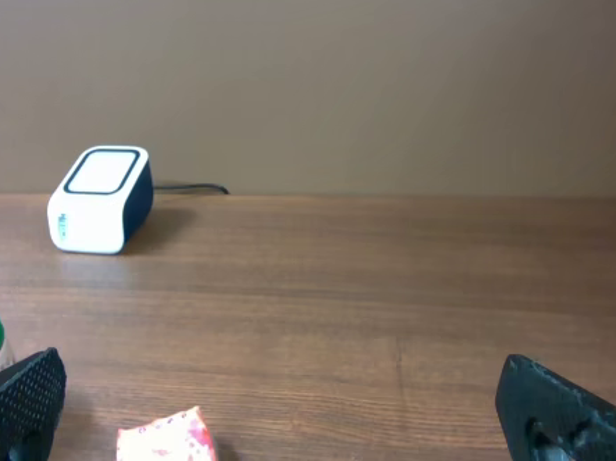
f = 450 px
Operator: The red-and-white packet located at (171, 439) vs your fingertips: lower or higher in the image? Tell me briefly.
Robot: The red-and-white packet located at (171, 439) is lower in the image.
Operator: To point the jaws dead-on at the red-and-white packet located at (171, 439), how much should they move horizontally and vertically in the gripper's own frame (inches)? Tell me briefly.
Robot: Go 2.5 inches to the left and 6.1 inches down.
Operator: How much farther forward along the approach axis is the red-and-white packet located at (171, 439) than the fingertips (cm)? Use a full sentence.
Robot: Projected onto the approach axis, the distance from the fingertips to the red-and-white packet located at (171, 439) comes to 10.5 centimetres.
